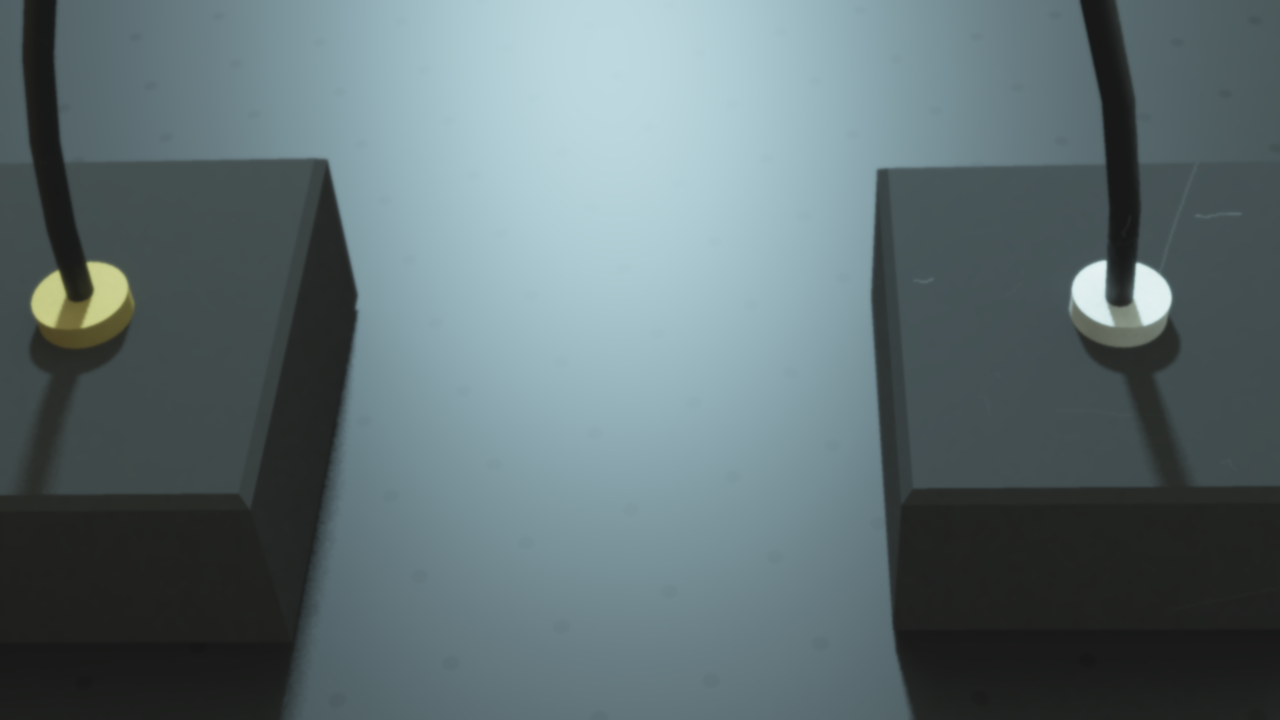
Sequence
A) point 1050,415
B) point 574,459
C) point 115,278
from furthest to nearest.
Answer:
point 574,459, point 115,278, point 1050,415

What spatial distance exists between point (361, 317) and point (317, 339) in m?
0.038

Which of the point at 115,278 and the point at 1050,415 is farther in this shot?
the point at 115,278

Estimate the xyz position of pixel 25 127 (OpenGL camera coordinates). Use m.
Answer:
(-0.149, 0.056, -0.471)

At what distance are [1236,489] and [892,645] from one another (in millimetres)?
68

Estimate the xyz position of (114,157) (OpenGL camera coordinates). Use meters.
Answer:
(-0.125, 0.048, -0.461)

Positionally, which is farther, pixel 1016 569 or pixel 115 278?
pixel 115 278

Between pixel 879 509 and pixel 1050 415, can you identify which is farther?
pixel 879 509

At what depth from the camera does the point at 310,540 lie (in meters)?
0.375

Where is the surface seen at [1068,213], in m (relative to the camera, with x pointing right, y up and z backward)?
(0.082, 0.028, -0.372)

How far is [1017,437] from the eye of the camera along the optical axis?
33.4 cm

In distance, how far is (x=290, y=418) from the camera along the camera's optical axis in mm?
360

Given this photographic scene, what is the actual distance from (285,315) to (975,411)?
0.128m

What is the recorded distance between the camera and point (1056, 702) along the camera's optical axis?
1.129 feet

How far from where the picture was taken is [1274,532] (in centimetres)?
33.0

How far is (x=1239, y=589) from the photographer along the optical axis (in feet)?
1.121

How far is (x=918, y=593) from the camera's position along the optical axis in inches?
13.62

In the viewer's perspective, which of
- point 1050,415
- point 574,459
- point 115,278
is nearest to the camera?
point 1050,415

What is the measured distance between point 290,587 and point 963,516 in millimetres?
124

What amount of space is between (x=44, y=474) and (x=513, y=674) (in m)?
0.090

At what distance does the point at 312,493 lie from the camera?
37.7 cm

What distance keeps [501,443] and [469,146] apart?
94mm

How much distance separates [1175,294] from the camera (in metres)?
0.356
